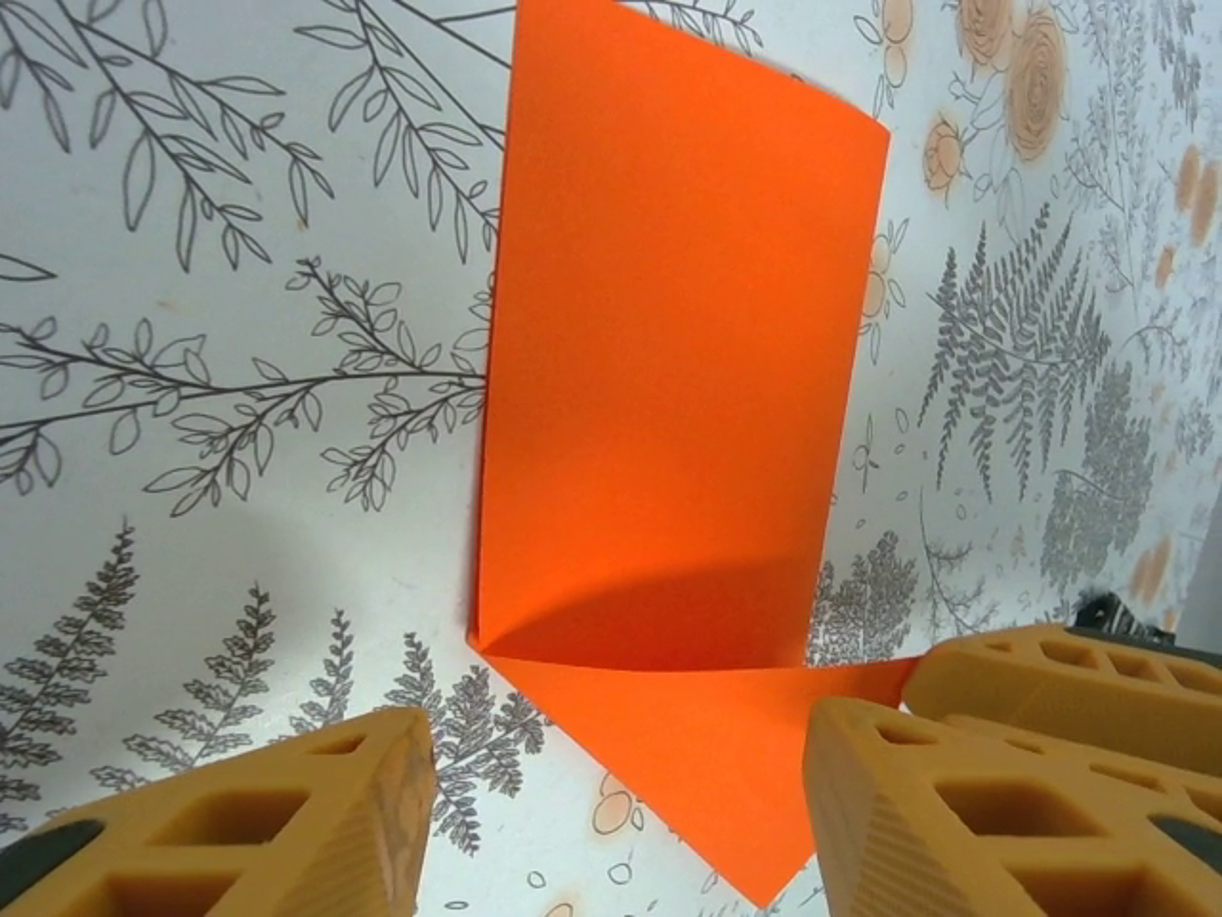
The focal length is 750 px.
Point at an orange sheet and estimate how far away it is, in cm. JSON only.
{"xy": [694, 190], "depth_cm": 13.6}
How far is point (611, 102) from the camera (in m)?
0.121
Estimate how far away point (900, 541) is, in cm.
22.0
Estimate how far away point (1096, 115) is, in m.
0.251
